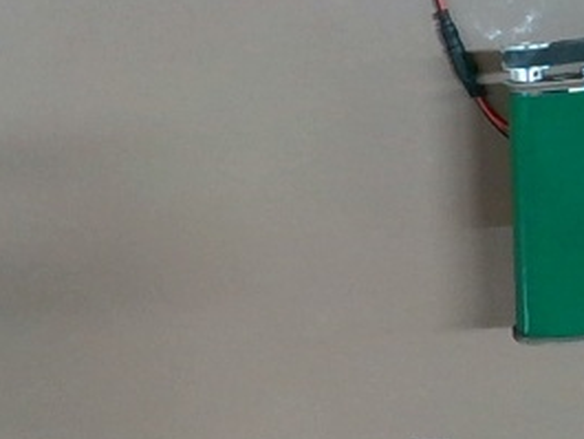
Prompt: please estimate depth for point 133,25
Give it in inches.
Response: 21.4 in

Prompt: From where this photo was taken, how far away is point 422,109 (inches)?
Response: 22.2 in

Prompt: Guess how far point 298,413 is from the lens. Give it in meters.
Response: 0.622 m

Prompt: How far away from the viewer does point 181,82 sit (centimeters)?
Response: 55.4 cm

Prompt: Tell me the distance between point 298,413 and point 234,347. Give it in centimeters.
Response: 6.7 cm

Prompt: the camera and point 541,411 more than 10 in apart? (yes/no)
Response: yes

